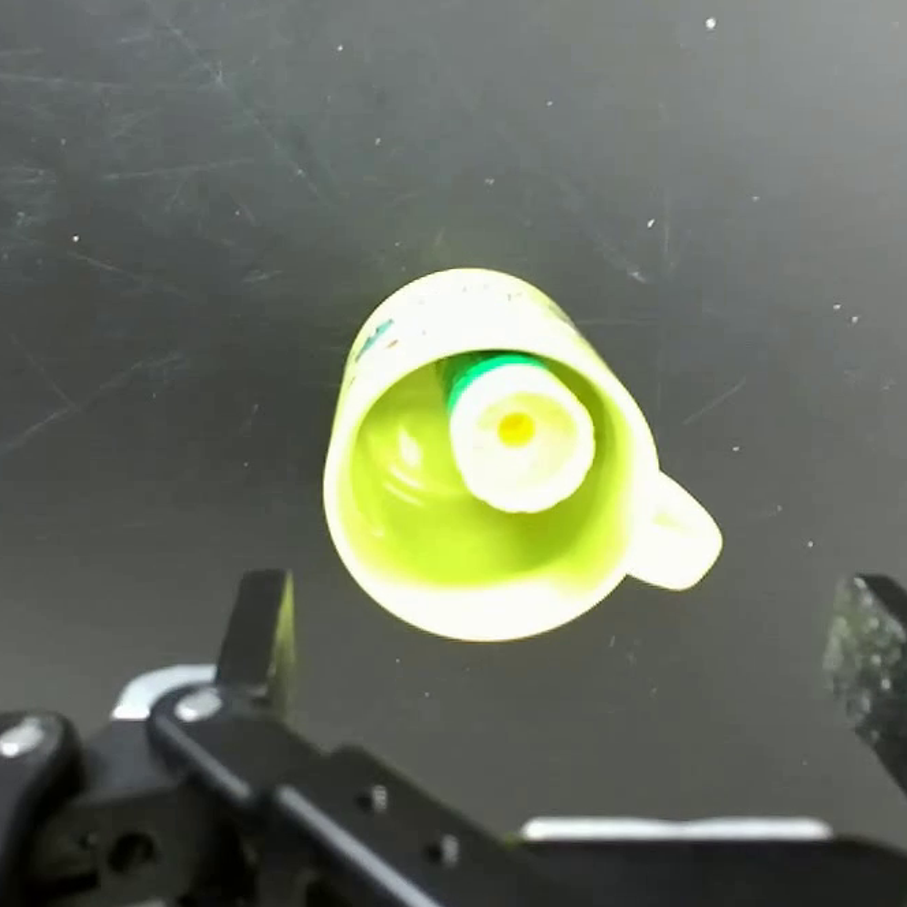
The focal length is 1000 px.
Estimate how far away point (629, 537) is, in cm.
26.1
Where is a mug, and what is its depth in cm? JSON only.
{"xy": [478, 611], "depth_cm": 26.8}
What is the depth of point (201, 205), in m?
0.32
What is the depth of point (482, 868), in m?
0.08
